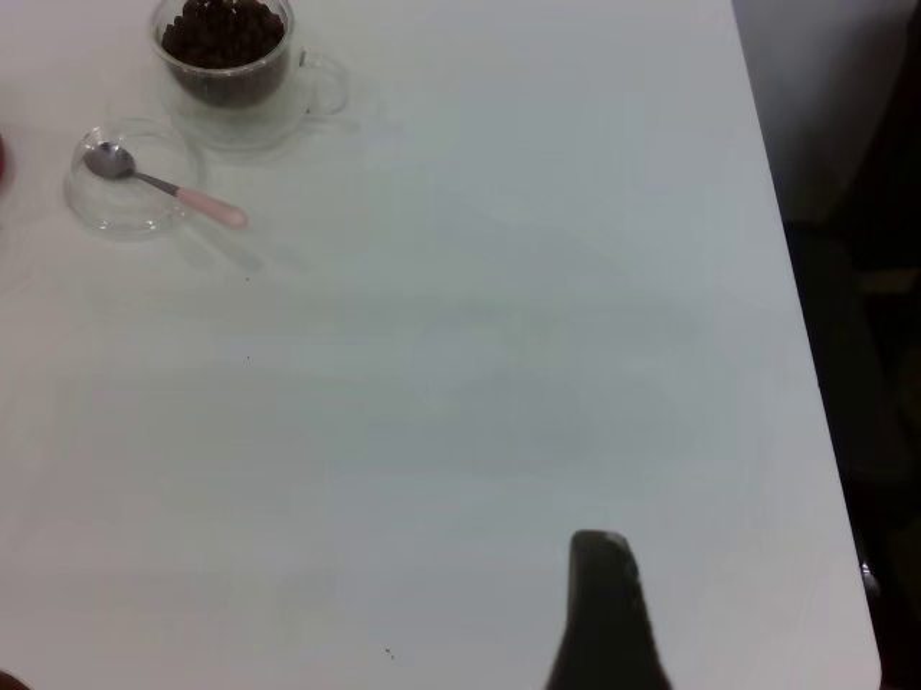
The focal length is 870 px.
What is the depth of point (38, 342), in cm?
51.0
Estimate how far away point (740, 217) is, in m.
0.584
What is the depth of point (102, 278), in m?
0.533
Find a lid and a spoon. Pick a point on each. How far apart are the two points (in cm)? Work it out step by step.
Lid: pixel (123, 207), depth ≈ 55.8 cm
Spoon: pixel (110, 161), depth ≈ 56.8 cm
Difference in the image plane ≈ 3.4 cm
Depth difference = 56.8 - 55.8 = 1.0 cm
Straight-line distance = sqrt(difference in the image plane^2 + depth difference^2) = sqrt(3.4^2 + 1.0^2) = 3.5 cm
